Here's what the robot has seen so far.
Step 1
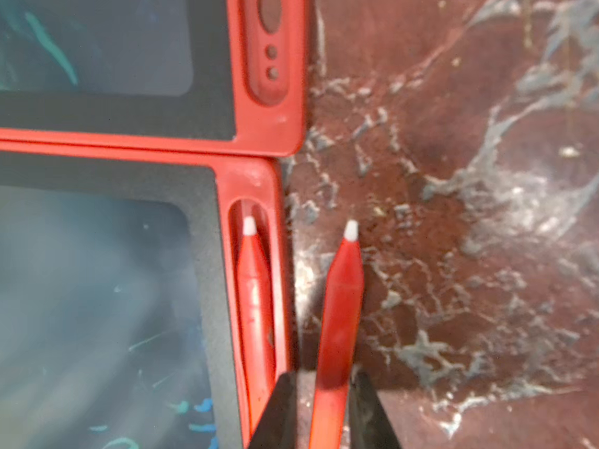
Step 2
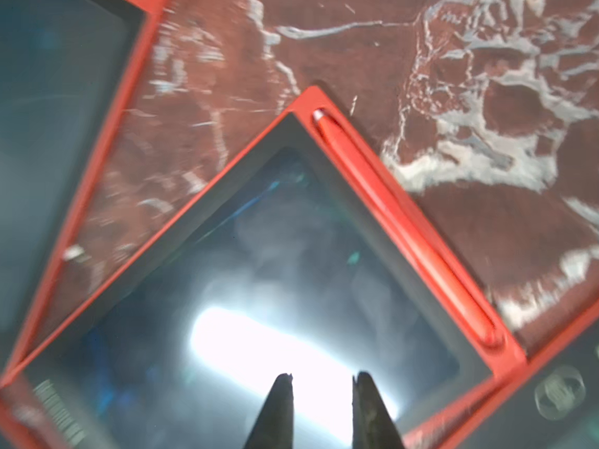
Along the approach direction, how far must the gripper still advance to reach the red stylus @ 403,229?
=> Approx. 2.7 in.
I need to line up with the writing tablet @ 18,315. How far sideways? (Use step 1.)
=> It's 4.0 in left.
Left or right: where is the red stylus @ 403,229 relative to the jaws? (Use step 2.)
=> Right, as far as I can tell.
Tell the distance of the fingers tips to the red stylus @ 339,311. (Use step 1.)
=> My estimate: 0.9 in.
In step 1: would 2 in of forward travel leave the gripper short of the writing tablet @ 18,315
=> No.
